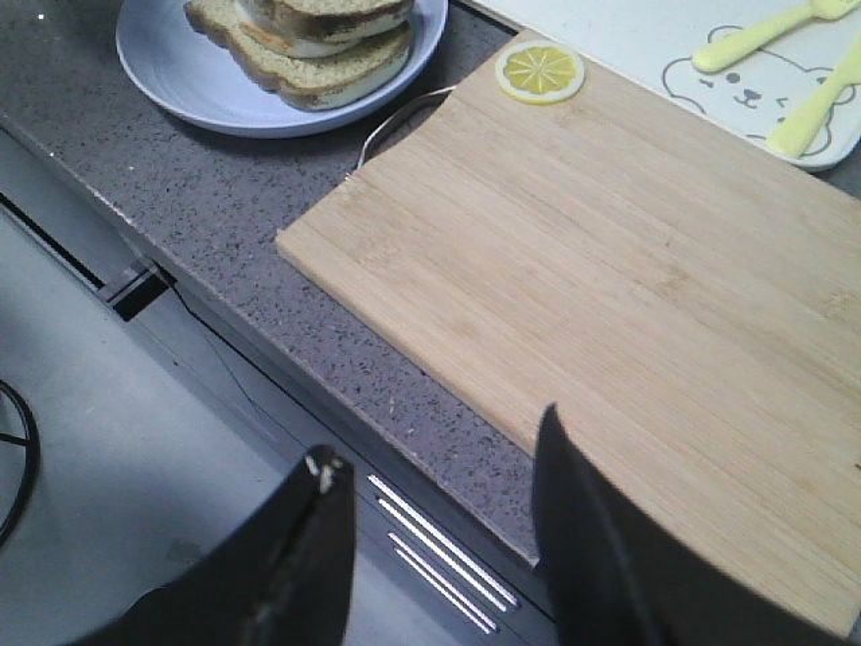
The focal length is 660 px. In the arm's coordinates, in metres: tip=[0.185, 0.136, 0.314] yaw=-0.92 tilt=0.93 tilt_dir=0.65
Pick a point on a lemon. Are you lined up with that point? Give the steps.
Lemon: at (542, 73)
Spot straight below the gripper: (445, 631)
Offset right in the image ≈ 0.072 m
Offset up in the image ≈ 0.325 m
Image right, in the arm's axes = (cos(yaw), sin(yaw)) = (cos(-0.92), sin(-0.92)) = (0.606, -0.796)
Image up, in the arm's axes = (-sin(yaw), cos(yaw)) = (0.796, 0.606)
Move = offset right × image right + offset up × image up = 0.072 × (0.606, -0.796) + 0.325 × (0.796, 0.606) = (0.302, 0.140) m
New position = tip + move = (0.185, 0.136) + (0.302, 0.140) = (0.487, 0.276) m
Length of the move = √(0.302² + 0.140²) = 0.333 m
Lined up (within 0.02 m)? 0.333 ≥ 0.02, so no
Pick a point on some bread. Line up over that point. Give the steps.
Bread: at (332, 81)
Spot straight below the gripper: (445, 631)
Offset right in the image ≈ -0.065 m
Offset up in the image ≈ 0.320 m
Image right, in the arm's axes = (cos(yaw), sin(yaw)) = (cos(-0.92), sin(-0.92)) = (0.606, -0.796)
Image up, in the arm's axes = (-sin(yaw), cos(yaw)) = (0.796, 0.606)
Move = offset right × image right + offset up × image up = -0.065 × (0.606, -0.796) + 0.320 × (0.796, 0.606) = (0.215, 0.246) m
New position = tip + move = (0.185, 0.136) + (0.215, 0.246) = (0.400, 0.382) m
Length of the move = √(0.215² + 0.246²) = 0.327 m
Lined up before moving (within 0.02 m)? 0.327 ≥ 0.02, so no
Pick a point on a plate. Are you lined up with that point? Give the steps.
Plate: at (190, 74)
Spot straight below the gripper: (445, 631)
Offset right in the image ≈ -0.169 m
Offset up in the image ≈ 0.351 m
Image right, in the arm's axes = (cos(yaw), sin(yaw)) = (cos(-0.92), sin(-0.92)) = (0.606, -0.796)
Image up, in the arm's axes = (-sin(yaw), cos(yaw)) = (0.796, 0.606)
Move = offset right × image right + offset up × image up = -0.169 × (0.606, -0.796) + 0.351 × (0.796, 0.606) = (0.177, 0.347) m
New position = tip + move = (0.185, 0.136) + (0.177, 0.347) = (0.362, 0.483) m
Length of the move = √(0.177² + 0.347²) = 0.390 m
Lined up (within 0.02 m)? 0.390 ≥ 0.02, so no
